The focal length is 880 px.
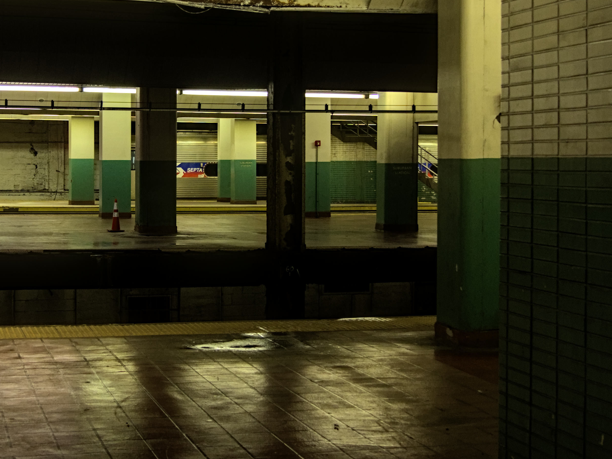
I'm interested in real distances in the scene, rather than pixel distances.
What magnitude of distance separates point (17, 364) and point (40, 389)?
2.62 feet

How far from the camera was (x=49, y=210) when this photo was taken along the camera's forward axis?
25.5 m

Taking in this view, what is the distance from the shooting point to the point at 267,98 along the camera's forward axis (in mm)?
20172

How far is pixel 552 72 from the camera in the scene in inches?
161

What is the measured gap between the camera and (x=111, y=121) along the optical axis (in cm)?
2222

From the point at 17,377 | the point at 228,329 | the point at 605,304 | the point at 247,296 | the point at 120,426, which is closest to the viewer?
the point at 605,304

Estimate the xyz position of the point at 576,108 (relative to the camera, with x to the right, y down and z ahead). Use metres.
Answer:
(1.15, -0.53, 3.96)

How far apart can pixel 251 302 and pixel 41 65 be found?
19.6 ft

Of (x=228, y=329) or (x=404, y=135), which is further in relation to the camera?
(x=404, y=135)

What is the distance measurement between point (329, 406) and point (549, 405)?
1.75 meters

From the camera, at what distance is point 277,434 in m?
4.90

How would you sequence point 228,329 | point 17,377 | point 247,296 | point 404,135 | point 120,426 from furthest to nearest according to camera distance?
point 404,135 → point 247,296 → point 228,329 → point 17,377 → point 120,426

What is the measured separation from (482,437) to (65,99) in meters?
19.7

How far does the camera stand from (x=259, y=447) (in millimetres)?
4655

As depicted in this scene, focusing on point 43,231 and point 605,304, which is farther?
point 43,231

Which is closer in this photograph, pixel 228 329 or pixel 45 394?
pixel 45 394

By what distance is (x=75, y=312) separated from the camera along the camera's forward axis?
14.1 m

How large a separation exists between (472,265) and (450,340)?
26.0 inches

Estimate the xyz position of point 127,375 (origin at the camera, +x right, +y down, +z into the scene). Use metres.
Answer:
(-1.26, 1.03, 6.15)

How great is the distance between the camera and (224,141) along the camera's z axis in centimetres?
2967

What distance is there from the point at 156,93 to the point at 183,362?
12.4m

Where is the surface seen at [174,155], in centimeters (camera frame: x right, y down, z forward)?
(-289, -162, 1904)

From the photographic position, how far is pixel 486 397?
6.02 meters
